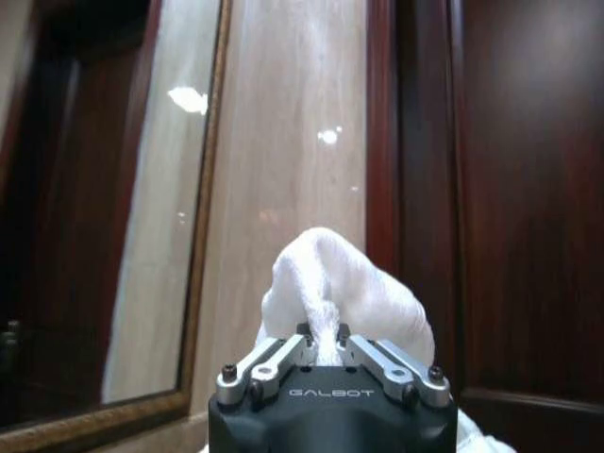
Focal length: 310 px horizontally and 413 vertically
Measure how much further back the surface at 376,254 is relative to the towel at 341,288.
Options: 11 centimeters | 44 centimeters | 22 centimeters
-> 44 centimeters
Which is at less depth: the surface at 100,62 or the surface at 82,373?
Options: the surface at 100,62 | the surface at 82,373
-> the surface at 82,373
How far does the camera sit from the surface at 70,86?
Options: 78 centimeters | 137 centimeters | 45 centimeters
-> 137 centimeters
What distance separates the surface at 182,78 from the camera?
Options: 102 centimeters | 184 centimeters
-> 102 centimeters
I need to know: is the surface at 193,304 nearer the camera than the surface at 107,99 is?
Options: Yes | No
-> Yes
